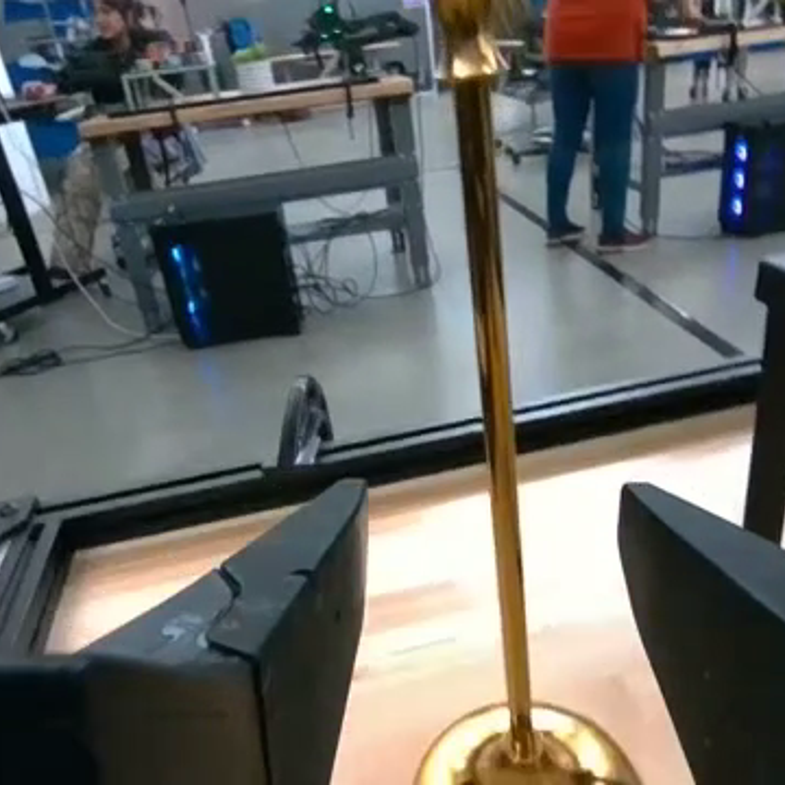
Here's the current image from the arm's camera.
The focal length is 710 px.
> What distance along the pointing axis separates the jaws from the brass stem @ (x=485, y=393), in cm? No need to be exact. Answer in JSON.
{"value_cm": 4}
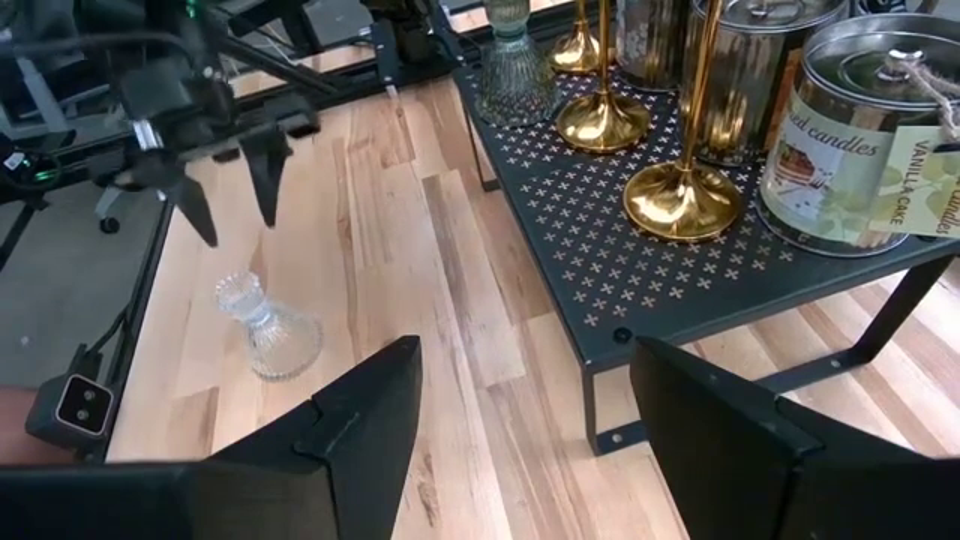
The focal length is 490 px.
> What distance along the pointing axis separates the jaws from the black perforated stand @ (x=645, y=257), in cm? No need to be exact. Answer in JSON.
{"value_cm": 16}
